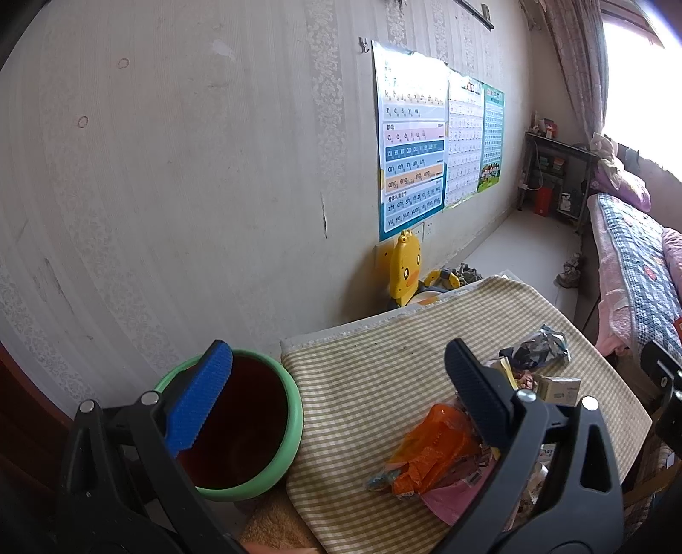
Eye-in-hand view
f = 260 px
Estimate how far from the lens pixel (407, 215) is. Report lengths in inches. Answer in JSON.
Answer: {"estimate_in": 33}
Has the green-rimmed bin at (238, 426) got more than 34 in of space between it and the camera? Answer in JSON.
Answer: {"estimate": false}
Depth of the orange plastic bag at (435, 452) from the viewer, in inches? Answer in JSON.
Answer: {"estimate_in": 8}
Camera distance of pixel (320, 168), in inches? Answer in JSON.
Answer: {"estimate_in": 22}
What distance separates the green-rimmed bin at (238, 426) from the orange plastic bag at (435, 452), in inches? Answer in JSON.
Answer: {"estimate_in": 13}
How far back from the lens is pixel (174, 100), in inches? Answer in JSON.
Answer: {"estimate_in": 12}
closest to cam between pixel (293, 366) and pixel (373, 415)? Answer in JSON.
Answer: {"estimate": "pixel (373, 415)"}
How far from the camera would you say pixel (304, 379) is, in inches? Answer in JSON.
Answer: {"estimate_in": 14}
